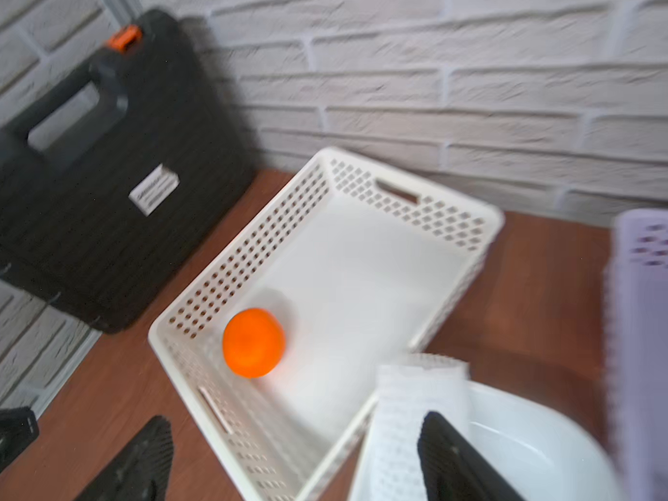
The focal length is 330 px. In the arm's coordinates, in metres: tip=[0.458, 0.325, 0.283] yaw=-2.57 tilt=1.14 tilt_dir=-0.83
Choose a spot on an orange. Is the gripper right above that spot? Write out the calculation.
Orange: at (253, 334)
Spot straight below the gripper: (388, 485)
Error right in the image ≈ -0.131 m
Error up in the image ≈ 0.134 m
Image right, in the arm's axes = (cos(yaw), sin(yaw)) = (cos(-2.57), sin(-2.57)) = (-0.841, -0.541)
Image up, in the arm's axes = (-sin(yaw), cos(yaw)) = (0.541, -0.841)
Move = error right × image right + error up × image up = -0.131 × (-0.841, -0.541) + 0.134 × (0.541, -0.841) = (0.183, -0.042) m
Goal = tip + move = (0.458, 0.325) + (0.183, -0.042) = (0.641, 0.283) m
Length of the move = √(0.183² + (-0.042)²) = 0.188 m
Lined up (within 0.02 m)? 0.188 ≥ 0.02, so no
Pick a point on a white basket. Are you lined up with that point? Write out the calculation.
White basket: at (359, 253)
Spot straight below the gripper: (388, 485)
Error right in the image ≈ -0.007 m
Error up in the image ≈ 0.247 m
Image right, in the arm's axes = (cos(yaw), sin(yaw)) = (cos(-2.57), sin(-2.57)) = (-0.841, -0.541)
Image up, in the arm's axes = (-sin(yaw), cos(yaw)) = (0.541, -0.841)
Move = error right × image right + error up × image up = -0.007 × (-0.841, -0.541) + 0.247 × (0.541, -0.841) = (0.140, -0.204) m
Goal = tip + move = (0.458, 0.325) + (0.140, -0.204) = (0.598, 0.121) m
Length of the move = √(0.140² + (-0.204)²) = 0.247 m
Lined up (within 0.02 m)? 0.247 ≥ 0.02, so no
